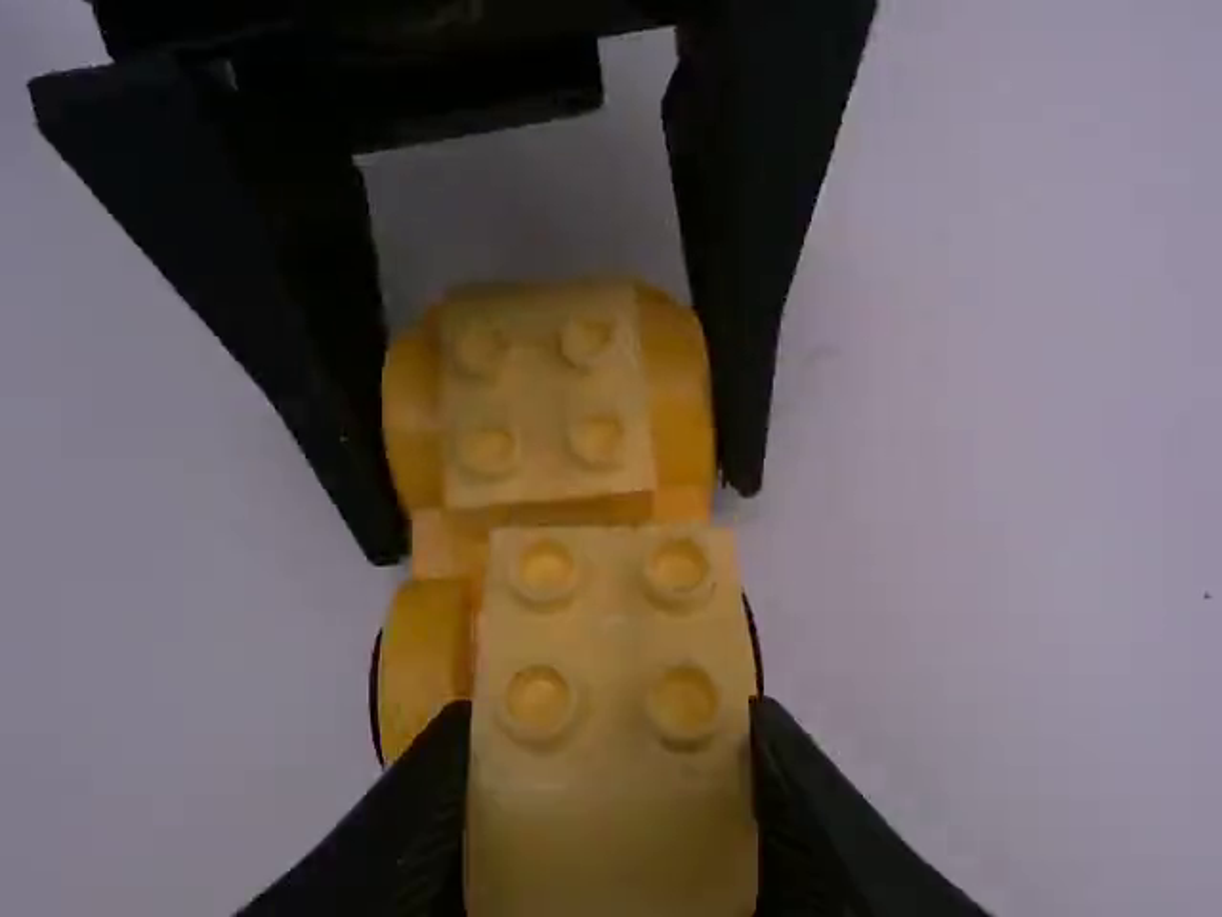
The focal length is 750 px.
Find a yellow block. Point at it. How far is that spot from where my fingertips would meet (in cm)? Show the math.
Where the fingertips would meet: at (618, 742), depth ≈ 9.5 cm
Yellow block: at (608, 793), depth ≈ 8.1 cm
Forward = object depth - fingertip depth = 8.1 - 9.5 = -1.4 cm
Right of the fingertips ≈ -0.1 cm
Down from the fingertips ≈ 0.0 cm
Straight-line distance = √(forward² + right² + down²) = √((-1.4)² + (-0.1)² + 0.0²) = 1.4 cm
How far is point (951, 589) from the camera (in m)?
0.144
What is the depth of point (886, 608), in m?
0.143
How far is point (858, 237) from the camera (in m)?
0.171
